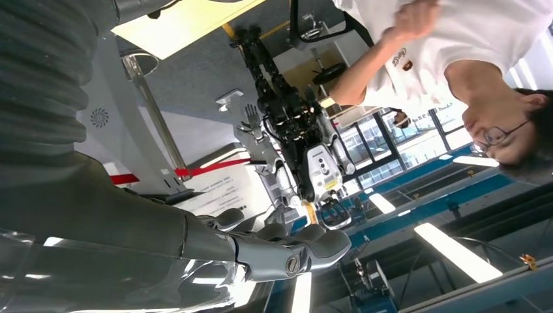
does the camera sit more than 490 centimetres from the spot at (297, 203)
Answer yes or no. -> No
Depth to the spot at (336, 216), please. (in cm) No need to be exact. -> Estimated at 228 centimetres.
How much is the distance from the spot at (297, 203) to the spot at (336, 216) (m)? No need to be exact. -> Best guess: 0.39 metres.
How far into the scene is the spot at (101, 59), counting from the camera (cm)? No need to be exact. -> 133 centimetres or so.
